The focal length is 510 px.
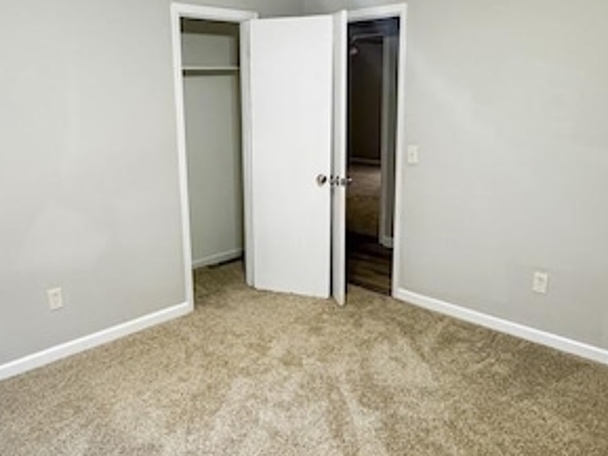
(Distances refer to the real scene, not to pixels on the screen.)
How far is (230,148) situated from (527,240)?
2403 millimetres

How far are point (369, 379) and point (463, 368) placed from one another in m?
0.53

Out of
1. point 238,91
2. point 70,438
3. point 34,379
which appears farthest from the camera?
point 238,91

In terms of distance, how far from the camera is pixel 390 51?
15.0ft

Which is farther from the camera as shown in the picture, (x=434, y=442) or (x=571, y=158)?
(x=571, y=158)

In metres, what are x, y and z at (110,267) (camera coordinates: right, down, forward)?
(-1.18, 0.24, 3.03)

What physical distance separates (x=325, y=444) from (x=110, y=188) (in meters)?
1.82

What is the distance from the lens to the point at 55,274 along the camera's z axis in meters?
2.79

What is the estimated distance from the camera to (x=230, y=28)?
13.2 ft

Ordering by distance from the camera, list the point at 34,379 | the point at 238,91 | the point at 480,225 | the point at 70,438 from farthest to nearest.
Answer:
the point at 238,91, the point at 480,225, the point at 34,379, the point at 70,438

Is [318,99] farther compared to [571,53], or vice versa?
[318,99]

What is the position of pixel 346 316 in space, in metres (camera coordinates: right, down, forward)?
(0.26, 0.58, 3.47)

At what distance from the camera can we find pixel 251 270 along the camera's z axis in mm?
3945

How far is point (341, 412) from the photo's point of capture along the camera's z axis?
2.46 m

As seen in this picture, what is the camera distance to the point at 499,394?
263 cm

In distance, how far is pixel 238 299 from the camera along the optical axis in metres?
3.72

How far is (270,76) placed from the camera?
11.4ft

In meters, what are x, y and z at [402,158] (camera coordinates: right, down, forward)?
(0.65, -0.48, 3.49)

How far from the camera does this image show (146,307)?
3.26m

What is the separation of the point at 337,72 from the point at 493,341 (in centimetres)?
192

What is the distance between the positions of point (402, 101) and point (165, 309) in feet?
6.85

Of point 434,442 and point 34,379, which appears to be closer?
point 434,442

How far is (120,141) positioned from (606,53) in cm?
262
